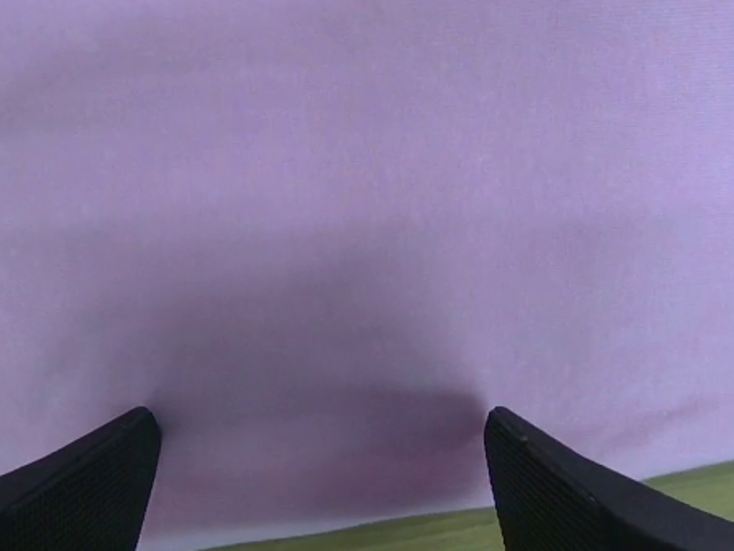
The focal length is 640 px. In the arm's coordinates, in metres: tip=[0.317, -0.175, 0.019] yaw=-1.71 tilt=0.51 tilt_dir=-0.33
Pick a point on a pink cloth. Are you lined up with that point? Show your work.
Pink cloth: at (323, 200)
Spot straight below the gripper: (315, 413)
Gap right in the image ≈ 0.002 m
Gap up in the image ≈ 0.051 m
Image right, in the arm's axes = (cos(yaw), sin(yaw)) = (cos(-1.71), sin(-1.71)) = (-0.139, -0.990)
Image up, in the arm's axes = (-sin(yaw), cos(yaw)) = (0.990, -0.139)
Move = gap right × image right + gap up × image up = 0.002 × (-0.139, -0.990) + 0.051 × (0.990, -0.139) = (0.050, -0.009) m
Goal = tip + move = (0.317, -0.175) + (0.050, -0.009) = (0.367, -0.184) m
Distance to move = √(0.050² + (-0.009)²) = 0.051 m
Lined up (within 0.02 m)? 0.051 ≥ 0.02, so no
